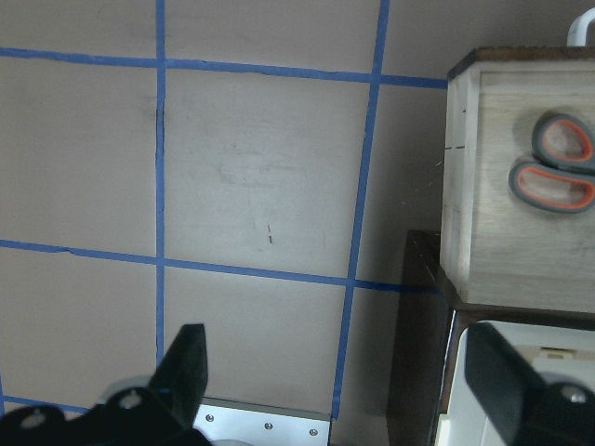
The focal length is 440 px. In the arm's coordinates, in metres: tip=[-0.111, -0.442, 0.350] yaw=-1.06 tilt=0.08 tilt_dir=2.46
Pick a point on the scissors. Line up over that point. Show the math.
Scissors: at (556, 181)
Where the gripper would land: (345, 183)
Error right in the picture ~ 0.177 m
Error up in the picture ~ 0.019 m
Picture right, in the arm's axes = (cos(yaw), sin(yaw)) = (cos(-1.06), sin(-1.06)) = (0.489, -0.872)
Picture up, in the arm's axes = (-sin(yaw), cos(yaw)) = (0.872, 0.489)
Move = error right * picture right + error up * picture up = 0.177 * (0.489, -0.872) + 0.019 * (0.872, 0.489) = (0.103, -0.145) m
Target = tip + move = (-0.111, -0.442) + (0.103, -0.145) = (-0.008, -0.587) m
Distance to move = sqrt(0.103**2 + (-0.145)**2) = 0.178 m
Already lined up (within 0.02 m)? 0.178 >= 0.02, so no
